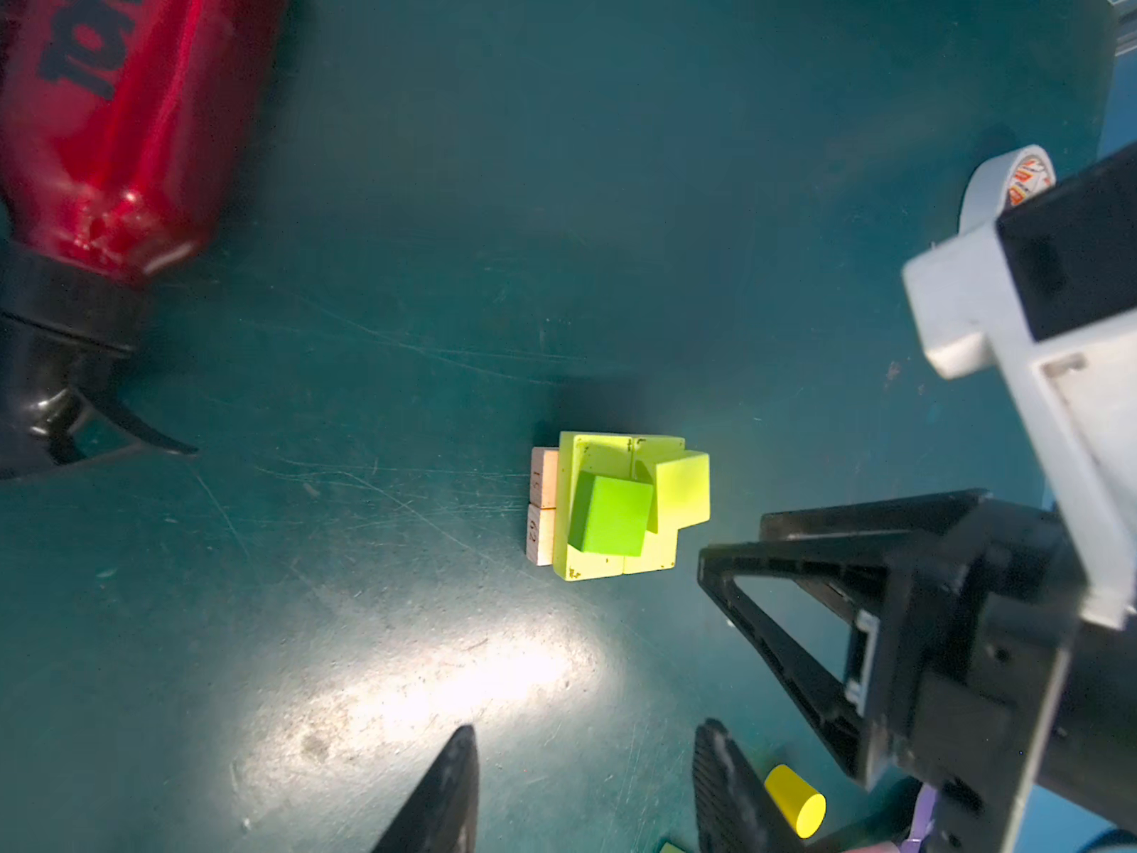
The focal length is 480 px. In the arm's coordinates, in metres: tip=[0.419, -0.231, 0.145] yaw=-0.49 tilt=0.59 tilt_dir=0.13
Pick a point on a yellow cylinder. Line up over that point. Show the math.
Yellow cylinder: pixel (795, 802)
Spot straight below the gripper: (436, 550)
Error right in the picture ≈ 0.232 m
Error up in the picture ≈ -0.198 m
Picture right, in the arm's axes = (cos(yaw), sin(yaw)) = (cos(-0.49), sin(-0.49)) = (0.882, -0.471)
Picture up, in the arm's axes = (-sin(yaw), cos(yaw)) = (0.471, 0.882)
Move = error right × picture right + error up × picture up = 0.232 × (0.882, -0.471) + (-0.198) × (0.471, 0.882) = (0.111, -0.284) m
New position = tip + move = (0.419, -0.231) + (0.111, -0.284) = (0.530, -0.515) m
Length of the move = √(0.111² + (-0.284)²) = 0.305 m
Lined up to begin with (within 0.02 m)? 0.305 ≥ 0.02, so no
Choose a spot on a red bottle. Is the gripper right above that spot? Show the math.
Red bottle: pixel (113, 125)
Spot straight below the gripper: (436, 550)
Error right in the picture ≈ -0.080 m
Error up in the picture ≈ 0.123 m
Picture right, in the arm's axes = (cos(yaw), sin(yaw)) = (cos(-0.49), sin(-0.49)) = (0.882, -0.471)
Picture up, in the arm's axes = (-sin(yaw), cos(yaw)) = (0.471, 0.882)
Move = error right × picture right + error up × picture up = -0.080 × (0.882, -0.471) + 0.123 × (0.471, 0.882) = (-0.013, 0.146) m
New position = tip + move = (0.419, -0.231) + (-0.013, 0.146) = (0.406, -0.085) m
Length of the move = √((-0.013)² + 0.146²) = 0.147 m
Lined up (within 0.02 m)? 0.147 ≥ 0.02, so no
